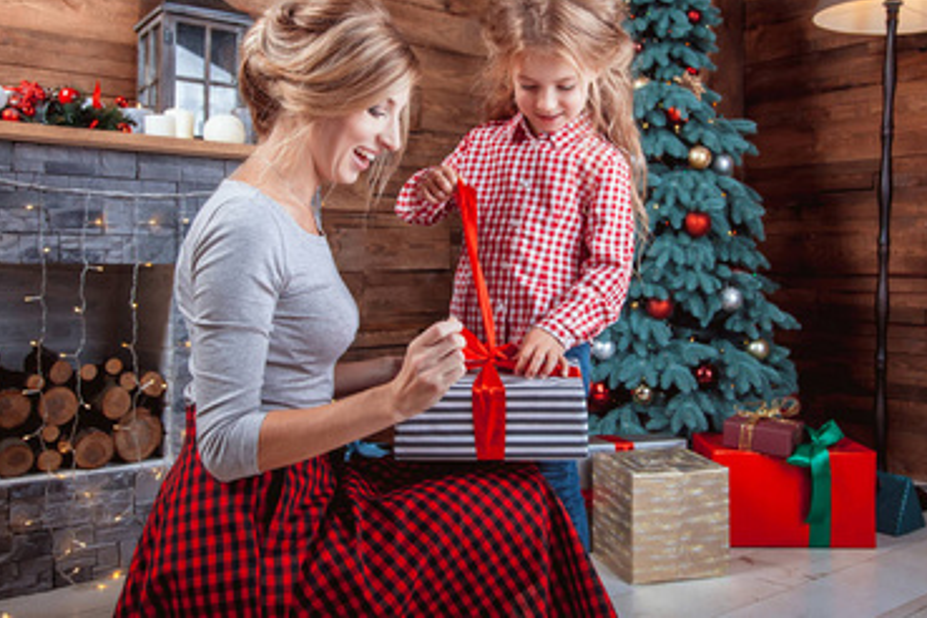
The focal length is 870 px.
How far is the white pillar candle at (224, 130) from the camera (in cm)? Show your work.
Edges: (202, 131), (246, 131)
Real size ≈ 11.4 cm
Apparent size = 246 − 202 = 44 px
Distance = focal length × real size ÷ apparent size = 870 × 11.4 ÷ 44 = 225.4 cm
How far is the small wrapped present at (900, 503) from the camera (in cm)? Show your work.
Edges: (898, 474), (898, 536)
Real size ≈ 17.7 cm
Apparent size = 536 − 474 = 62 px
Distance = focal length × real size ÷ apparent size = 870 × 17.7 ÷ 62 = 248.4 cm
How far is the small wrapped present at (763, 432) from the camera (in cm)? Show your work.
Edges: (722, 428), (804, 428)
Real size ≈ 22.2 cm
Apparent size = 804 − 722 = 82 px
Distance = focal length × real size ÷ apparent size = 870 × 22.2 ÷ 82 = 235.5 cm
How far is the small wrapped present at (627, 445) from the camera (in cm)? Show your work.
Edges: (581, 484), (685, 439)
Real size ≈ 32.1 cm
Apparent size = √((685 − 581)² + (484 − 439)²) = 113 px
Distance = focal length × real size ÷ apparent size = 870 × 32.1 ÷ 113 = 247.1 cm
